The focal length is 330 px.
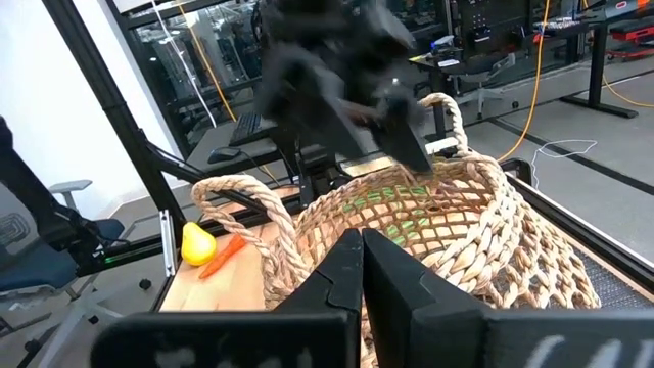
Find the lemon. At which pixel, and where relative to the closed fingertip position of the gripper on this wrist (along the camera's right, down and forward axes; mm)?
(197, 243), offset (-298, 107, 592)

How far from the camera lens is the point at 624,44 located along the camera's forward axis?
3502 mm

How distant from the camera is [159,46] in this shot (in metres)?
3.431

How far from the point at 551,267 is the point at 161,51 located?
4.021m

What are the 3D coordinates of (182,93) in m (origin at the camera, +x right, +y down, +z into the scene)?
(-1.648, -0.988, 3.604)

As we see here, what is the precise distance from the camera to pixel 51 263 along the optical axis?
1.643m

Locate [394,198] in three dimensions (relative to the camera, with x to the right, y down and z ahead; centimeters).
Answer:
(8.8, 2.1, 48.0)

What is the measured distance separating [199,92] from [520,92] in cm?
339.3

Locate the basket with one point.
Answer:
(461, 225)

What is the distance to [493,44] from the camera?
215.5 cm

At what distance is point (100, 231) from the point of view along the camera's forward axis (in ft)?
2.752

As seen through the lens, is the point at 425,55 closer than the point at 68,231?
No

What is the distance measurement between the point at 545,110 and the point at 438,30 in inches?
52.81

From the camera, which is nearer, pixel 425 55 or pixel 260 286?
pixel 260 286

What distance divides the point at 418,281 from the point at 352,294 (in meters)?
0.015

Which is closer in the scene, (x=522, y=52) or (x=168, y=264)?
(x=168, y=264)

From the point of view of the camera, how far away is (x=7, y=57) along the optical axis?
2492 mm

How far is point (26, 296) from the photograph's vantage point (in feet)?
5.266

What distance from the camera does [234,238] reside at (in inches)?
30.43
